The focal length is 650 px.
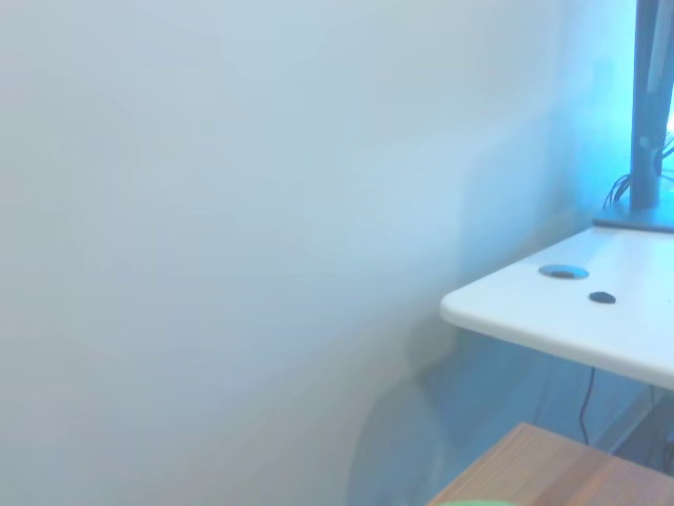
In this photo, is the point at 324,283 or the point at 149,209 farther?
the point at 324,283

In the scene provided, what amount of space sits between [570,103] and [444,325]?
0.431 meters

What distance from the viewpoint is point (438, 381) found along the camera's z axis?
2.993ft

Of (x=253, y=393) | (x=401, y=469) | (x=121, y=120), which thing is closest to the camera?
(x=121, y=120)

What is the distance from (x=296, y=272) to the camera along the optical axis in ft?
2.218

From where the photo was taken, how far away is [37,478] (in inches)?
20.12

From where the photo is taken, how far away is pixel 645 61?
3.280 feet

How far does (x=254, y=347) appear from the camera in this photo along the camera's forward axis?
2.141 ft

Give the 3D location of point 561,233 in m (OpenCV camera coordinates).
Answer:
(0.389, -0.039, 1.118)

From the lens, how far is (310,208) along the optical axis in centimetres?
67.3

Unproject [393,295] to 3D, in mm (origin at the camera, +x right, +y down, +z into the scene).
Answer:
(72, 49, 804)

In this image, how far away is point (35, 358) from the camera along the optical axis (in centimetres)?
49.5

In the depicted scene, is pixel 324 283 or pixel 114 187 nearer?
pixel 114 187

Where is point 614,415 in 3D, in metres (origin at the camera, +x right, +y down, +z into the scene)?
(0.569, 0.326, 1.333)

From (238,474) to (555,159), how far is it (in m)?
0.706

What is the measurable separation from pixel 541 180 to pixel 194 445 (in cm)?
68.5

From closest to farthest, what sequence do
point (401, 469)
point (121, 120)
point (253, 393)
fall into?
point (121, 120) → point (253, 393) → point (401, 469)

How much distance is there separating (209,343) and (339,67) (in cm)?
30.5

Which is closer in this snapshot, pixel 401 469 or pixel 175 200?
pixel 175 200

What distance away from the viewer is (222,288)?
611mm

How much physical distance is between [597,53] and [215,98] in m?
0.766

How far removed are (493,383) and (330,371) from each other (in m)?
0.388

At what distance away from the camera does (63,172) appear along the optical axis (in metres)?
0.485
